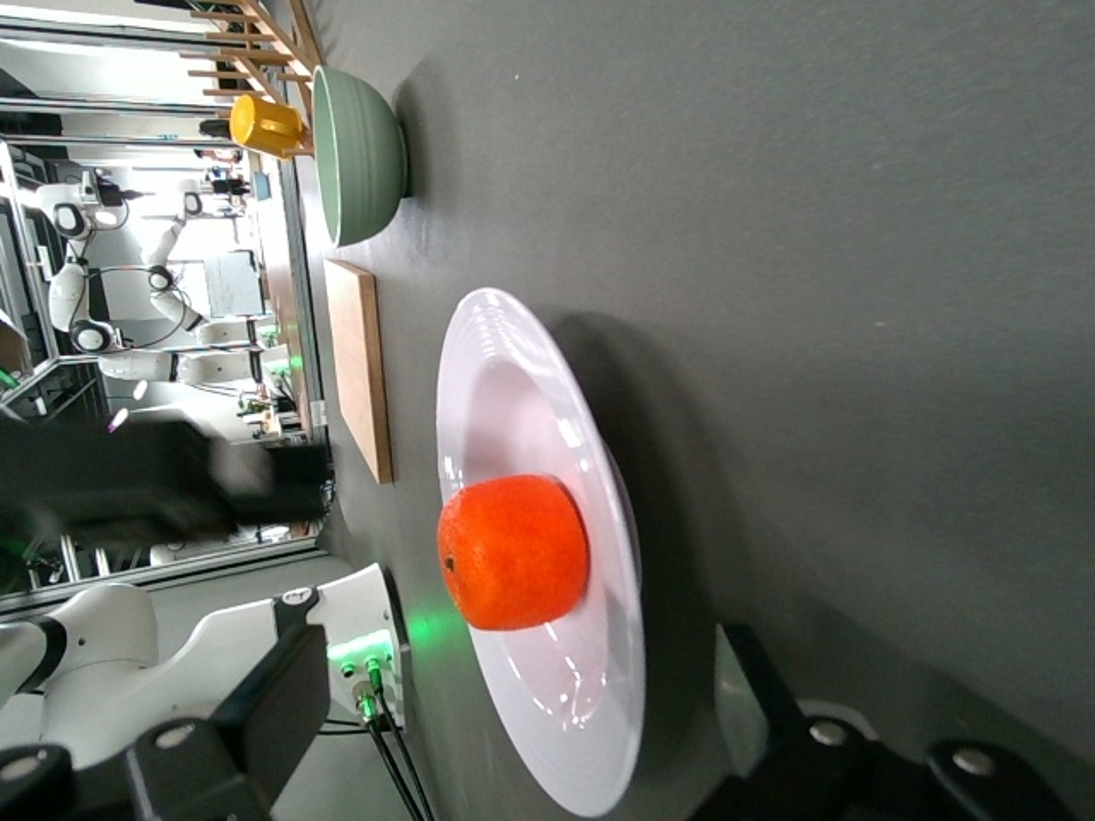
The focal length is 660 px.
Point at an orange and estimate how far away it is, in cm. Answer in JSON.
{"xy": [510, 534], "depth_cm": 26.5}
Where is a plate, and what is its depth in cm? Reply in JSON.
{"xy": [565, 676], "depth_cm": 29.3}
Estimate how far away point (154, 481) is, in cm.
24.2
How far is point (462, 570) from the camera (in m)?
0.270
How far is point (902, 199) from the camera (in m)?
0.135
